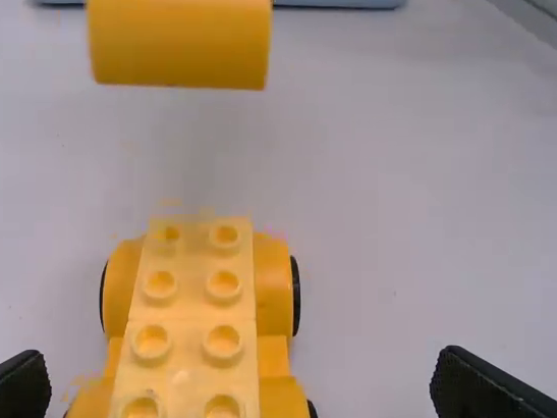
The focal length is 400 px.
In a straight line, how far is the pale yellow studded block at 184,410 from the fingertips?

1.7 centimetres

